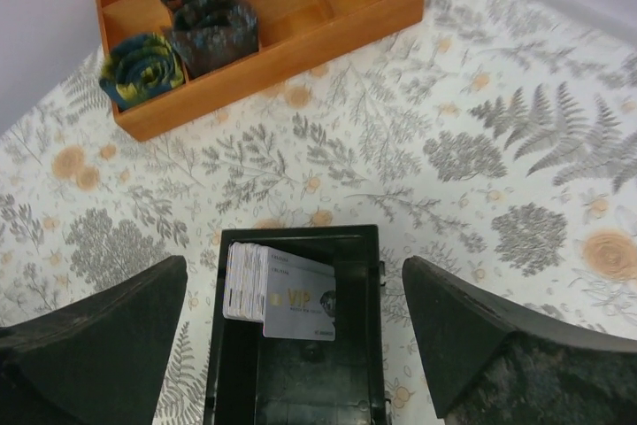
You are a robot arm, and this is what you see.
Left or right: which way must the jaws travel to line up with the box @ x=280, y=381?
left

If the hand keeps moving straight where it points, how far until the fingertips are level with the box @ x=280, y=381? Round it.
approximately 2cm

